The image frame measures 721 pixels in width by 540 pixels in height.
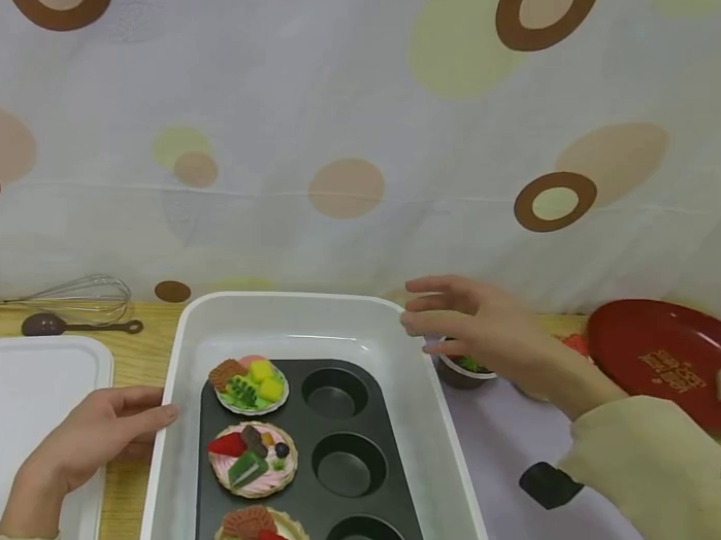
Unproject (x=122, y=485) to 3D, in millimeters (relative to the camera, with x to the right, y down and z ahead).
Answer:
(-211, 215, 413)

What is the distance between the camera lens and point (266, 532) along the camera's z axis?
34.1cm

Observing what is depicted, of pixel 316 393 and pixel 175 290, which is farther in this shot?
pixel 175 290

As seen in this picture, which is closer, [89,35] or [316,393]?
[89,35]

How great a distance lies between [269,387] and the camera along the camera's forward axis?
0.46 meters

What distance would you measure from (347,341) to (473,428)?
15.8cm

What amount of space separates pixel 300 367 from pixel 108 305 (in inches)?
9.30

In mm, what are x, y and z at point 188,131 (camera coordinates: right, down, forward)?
(-152, -137, 445)

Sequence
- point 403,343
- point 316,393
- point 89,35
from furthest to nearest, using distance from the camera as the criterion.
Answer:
point 403,343
point 316,393
point 89,35

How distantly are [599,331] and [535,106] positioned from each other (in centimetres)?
31.2

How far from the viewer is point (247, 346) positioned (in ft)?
1.81

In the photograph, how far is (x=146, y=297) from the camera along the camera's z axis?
58.0 cm

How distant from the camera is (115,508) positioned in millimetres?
394

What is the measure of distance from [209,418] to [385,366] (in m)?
0.20

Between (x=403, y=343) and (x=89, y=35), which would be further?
(x=403, y=343)

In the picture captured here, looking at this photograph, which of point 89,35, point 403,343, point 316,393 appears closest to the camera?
point 89,35

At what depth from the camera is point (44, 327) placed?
1.731 feet

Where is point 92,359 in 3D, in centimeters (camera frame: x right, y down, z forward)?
(-28.4, 10.5, 49.7)

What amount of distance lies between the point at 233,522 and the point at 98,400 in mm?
151

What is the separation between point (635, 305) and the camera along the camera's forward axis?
0.67m

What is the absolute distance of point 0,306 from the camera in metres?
0.53

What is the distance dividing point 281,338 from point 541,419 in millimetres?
281

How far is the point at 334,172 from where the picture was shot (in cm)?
50.6
